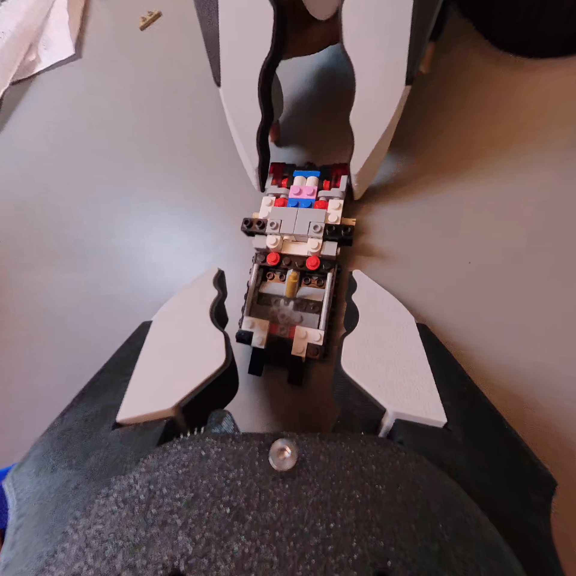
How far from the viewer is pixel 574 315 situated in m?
0.12

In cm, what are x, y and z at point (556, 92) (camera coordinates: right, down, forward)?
(15.4, -11.2, 13.9)

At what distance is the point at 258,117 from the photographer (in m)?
0.13

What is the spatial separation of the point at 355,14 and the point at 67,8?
0.33m

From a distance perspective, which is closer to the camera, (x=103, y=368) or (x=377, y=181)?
(x=103, y=368)

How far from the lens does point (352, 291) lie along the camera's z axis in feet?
0.36

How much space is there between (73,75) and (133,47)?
7.1cm

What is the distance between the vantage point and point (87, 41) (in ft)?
0.82

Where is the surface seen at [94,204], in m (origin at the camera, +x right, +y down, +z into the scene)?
(-0.164, -0.071, 0.205)

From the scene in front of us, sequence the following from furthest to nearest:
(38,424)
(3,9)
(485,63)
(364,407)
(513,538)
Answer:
(3,9)
(38,424)
(485,63)
(364,407)
(513,538)

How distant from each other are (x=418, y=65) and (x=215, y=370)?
142 millimetres

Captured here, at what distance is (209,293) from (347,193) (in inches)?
4.29

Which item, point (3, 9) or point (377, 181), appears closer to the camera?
point (377, 181)

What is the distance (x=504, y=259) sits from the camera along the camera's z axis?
5.10 inches

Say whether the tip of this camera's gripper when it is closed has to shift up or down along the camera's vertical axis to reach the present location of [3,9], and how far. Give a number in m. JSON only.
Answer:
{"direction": "up", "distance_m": 0.318}

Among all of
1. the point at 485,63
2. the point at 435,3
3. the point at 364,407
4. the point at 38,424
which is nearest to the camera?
the point at 364,407

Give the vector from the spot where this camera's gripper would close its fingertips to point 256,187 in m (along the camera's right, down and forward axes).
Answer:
(-0.019, -0.055, 0.013)

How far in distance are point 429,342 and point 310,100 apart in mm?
184

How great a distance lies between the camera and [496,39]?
14.8 cm

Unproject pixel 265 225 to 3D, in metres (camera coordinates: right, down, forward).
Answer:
(-0.013, -0.036, 0.139)

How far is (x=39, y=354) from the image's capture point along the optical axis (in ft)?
0.62

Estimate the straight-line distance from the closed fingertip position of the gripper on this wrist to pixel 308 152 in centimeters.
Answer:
9.0

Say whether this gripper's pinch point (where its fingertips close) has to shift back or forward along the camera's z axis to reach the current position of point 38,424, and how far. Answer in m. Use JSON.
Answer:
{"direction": "forward", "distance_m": 0.033}

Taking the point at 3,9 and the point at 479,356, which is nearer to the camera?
the point at 479,356

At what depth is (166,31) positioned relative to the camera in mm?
224

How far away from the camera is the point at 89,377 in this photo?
0.17 metres

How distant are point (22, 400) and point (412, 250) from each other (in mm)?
297
